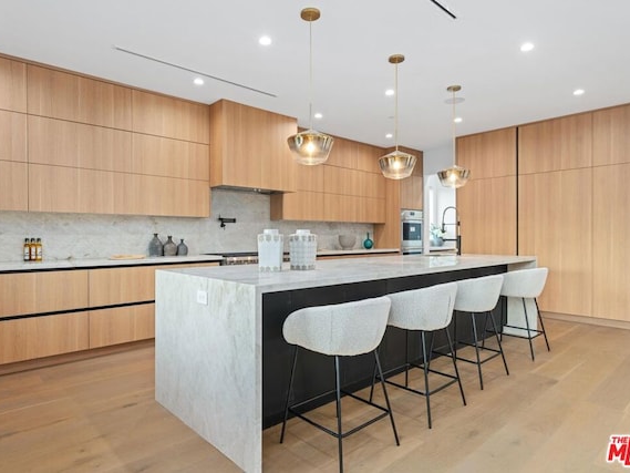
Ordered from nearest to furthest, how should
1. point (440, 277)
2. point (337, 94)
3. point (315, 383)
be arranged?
point (315, 383) < point (440, 277) < point (337, 94)

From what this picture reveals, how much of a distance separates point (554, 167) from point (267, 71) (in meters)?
4.09

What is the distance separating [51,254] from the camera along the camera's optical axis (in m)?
3.95

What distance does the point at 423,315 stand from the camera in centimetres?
235

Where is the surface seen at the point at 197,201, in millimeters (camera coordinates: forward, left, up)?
(4686, 1405, 423)

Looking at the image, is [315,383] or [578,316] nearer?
[315,383]

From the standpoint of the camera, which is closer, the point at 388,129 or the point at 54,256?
the point at 54,256

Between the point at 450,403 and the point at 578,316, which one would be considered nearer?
the point at 450,403

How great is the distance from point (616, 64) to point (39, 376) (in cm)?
583

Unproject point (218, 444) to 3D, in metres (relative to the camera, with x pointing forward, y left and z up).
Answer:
(2.06, 0.51, -1.10)

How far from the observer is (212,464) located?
1.95 meters

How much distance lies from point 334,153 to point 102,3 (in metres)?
4.13

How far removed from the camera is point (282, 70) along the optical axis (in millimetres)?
3830

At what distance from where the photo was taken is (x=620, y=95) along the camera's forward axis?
459 cm

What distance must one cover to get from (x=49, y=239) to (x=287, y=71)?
2929 mm

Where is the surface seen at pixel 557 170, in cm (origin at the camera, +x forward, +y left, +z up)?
(541, -327, 90)

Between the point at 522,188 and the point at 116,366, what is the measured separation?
18.3 feet

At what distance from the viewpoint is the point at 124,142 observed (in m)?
4.13

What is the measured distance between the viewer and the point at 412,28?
10.1ft

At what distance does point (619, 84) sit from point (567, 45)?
4.58ft

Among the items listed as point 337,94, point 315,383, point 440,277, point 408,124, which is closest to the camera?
point 315,383

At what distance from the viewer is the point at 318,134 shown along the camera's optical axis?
2935mm

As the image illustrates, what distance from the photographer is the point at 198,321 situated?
7.24 ft
